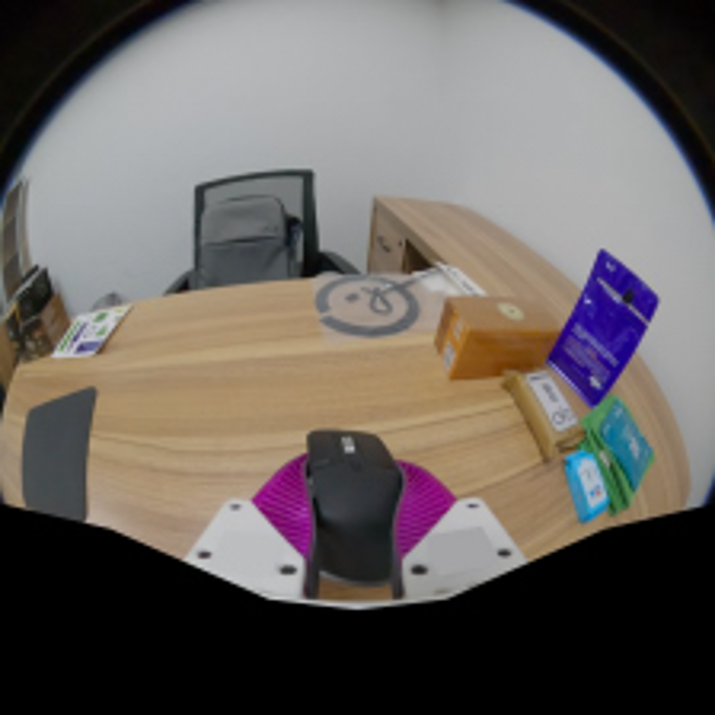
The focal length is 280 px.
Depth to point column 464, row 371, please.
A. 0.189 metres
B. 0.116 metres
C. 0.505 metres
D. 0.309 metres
D. 0.309 metres
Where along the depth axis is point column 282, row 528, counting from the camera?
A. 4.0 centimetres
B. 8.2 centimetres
B. 8.2 centimetres
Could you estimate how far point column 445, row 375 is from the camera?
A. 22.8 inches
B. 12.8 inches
B. 12.8 inches
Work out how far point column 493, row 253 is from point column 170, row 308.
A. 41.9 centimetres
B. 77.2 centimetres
B. 77.2 centimetres
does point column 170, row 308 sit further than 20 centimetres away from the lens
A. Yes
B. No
A. Yes
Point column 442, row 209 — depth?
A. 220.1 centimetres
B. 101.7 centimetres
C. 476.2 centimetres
B. 101.7 centimetres
